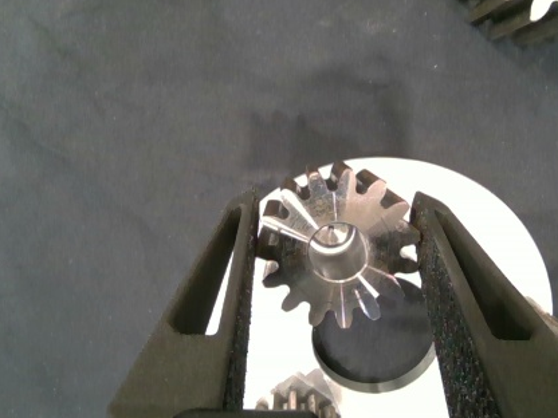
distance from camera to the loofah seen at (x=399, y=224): Not in the image
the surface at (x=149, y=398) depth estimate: 7 cm
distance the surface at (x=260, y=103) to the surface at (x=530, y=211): 11 cm
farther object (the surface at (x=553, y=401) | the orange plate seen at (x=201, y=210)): Not in view
